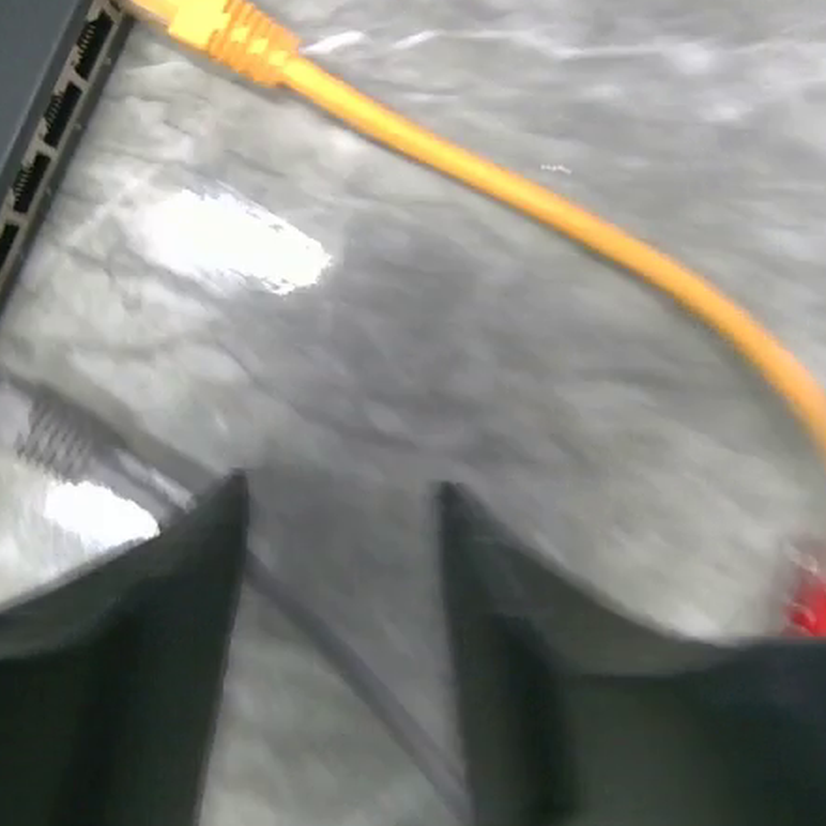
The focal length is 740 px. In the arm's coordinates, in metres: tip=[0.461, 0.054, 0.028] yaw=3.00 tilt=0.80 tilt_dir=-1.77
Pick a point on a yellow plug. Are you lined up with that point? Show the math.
Yellow plug: at (196, 8)
Spot straight below the gripper: (340, 481)
Error right in the image ≈ -0.028 m
Error up in the image ≈ 0.093 m
Image right, in the arm's axes = (cos(yaw), sin(yaw)) = (cos(3.00), sin(3.00)) = (-0.990, 0.141)
Image up, in the arm's axes = (-sin(yaw), cos(yaw)) = (-0.141, -0.990)
Move = error right × image right + error up × image up = -0.028 × (-0.990, 0.141) + 0.093 × (-0.141, -0.990) = (0.015, -0.096) m
Target = tip + move = (0.461, 0.054) + (0.015, -0.096) = (0.476, -0.042) m
Distance to move = √(0.015² + (-0.096)²) = 0.097 m
Lined up (within 0.02 m)? 0.097 ≥ 0.02, so no
